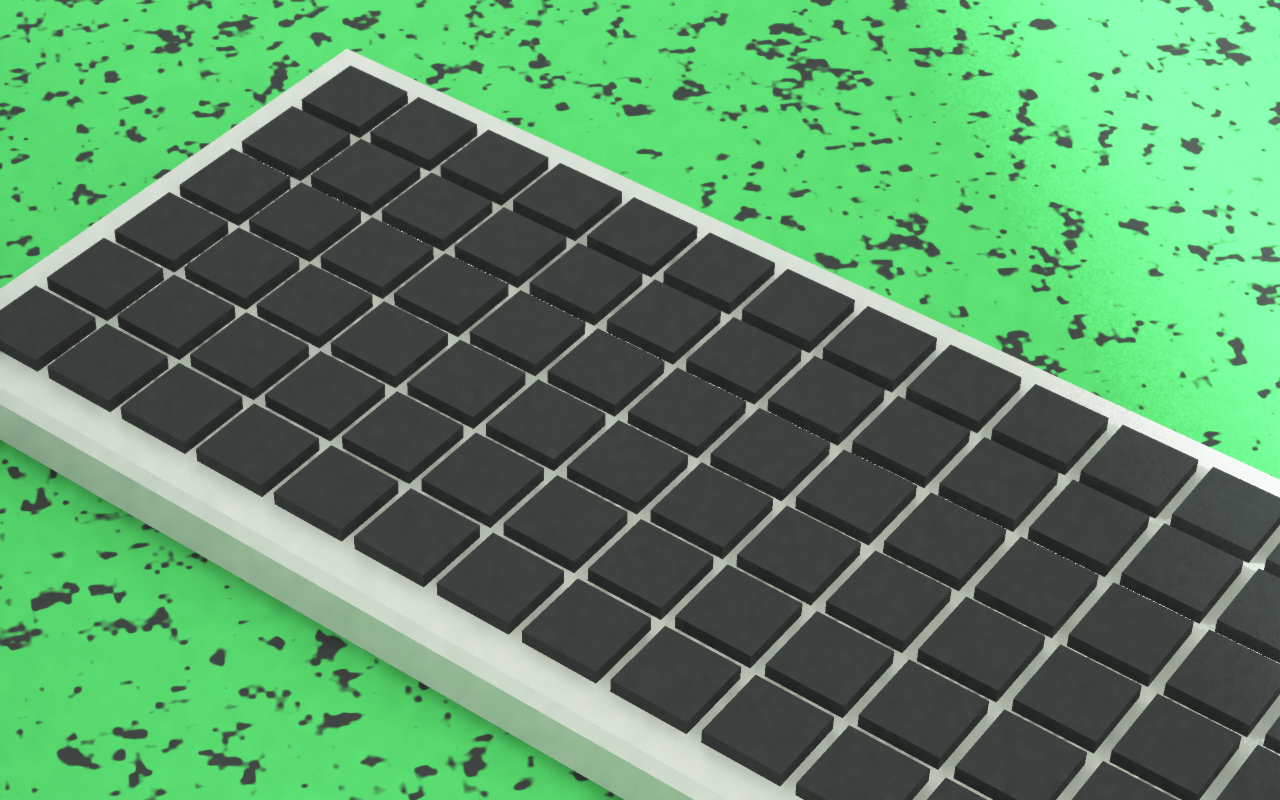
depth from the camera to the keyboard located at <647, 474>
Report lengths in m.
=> 0.525 meters
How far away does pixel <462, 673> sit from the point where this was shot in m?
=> 0.496 meters
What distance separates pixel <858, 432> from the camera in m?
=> 0.540 meters
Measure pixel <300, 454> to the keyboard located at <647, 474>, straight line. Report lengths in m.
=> 0.064 meters
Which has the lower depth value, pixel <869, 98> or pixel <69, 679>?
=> pixel <69, 679>
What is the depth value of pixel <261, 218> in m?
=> 0.579 meters
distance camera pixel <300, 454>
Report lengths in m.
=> 0.527 meters
